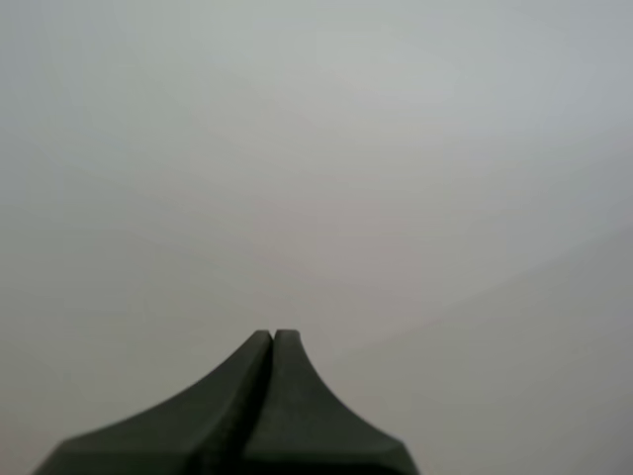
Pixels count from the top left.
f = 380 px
Prompt: Could you estimate how far the spot at pixel (536, 408) is from the camera?
Response: 33.1 centimetres

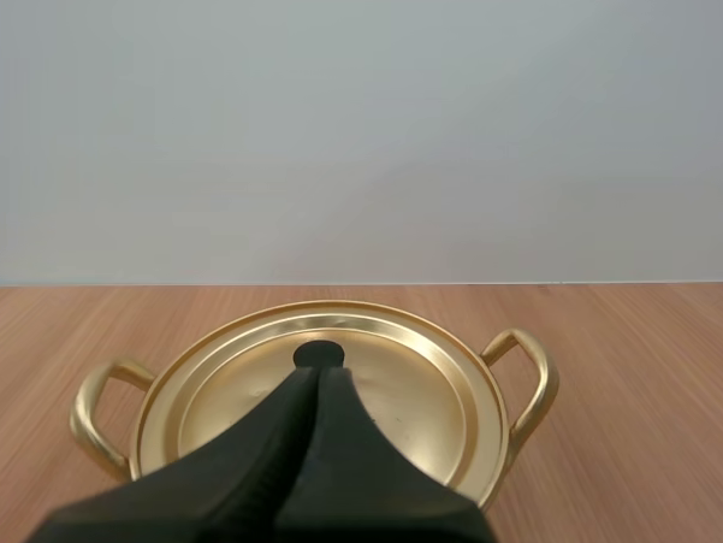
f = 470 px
Prompt: Could you estimate how far the spot at pixel (407, 335) is from the camera?
Response: 25.8 centimetres

